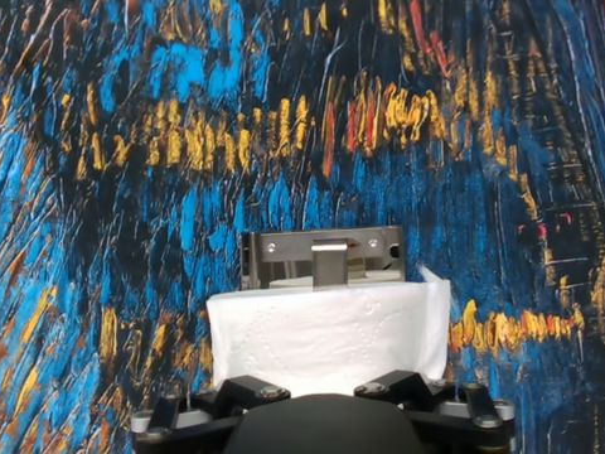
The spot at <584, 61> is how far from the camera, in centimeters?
About 35.3 cm

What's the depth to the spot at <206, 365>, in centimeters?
About 36.8 cm

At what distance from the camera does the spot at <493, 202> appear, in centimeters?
About 35.5 cm

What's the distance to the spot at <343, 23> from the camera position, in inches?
About 14.5 in

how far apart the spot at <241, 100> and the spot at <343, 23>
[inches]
About 3.2 in

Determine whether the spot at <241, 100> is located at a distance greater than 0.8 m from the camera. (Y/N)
N

